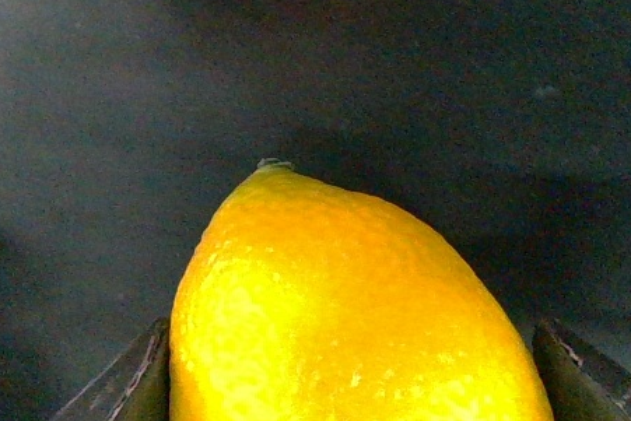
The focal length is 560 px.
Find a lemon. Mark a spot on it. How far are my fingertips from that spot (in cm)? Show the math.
Where the fingertips would meet: pixel (352, 340), depth ≈ 10.0 cm
Lemon: pixel (364, 375), depth ≈ 7.2 cm
Ahead = object depth - fingertip depth = 7.2 - 10.0 = -2.8 cm
Right of the fingertips ≈ -0.1 cm
Down from the fingertips ≈ -0.2 cm
Distance = √(ahead² + right² + down²) = √((-2.8)² + (-0.1)² + (-0.2)²) = 2.8 cm
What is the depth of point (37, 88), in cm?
15.3
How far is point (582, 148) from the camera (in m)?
0.12
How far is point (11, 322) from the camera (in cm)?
14.4
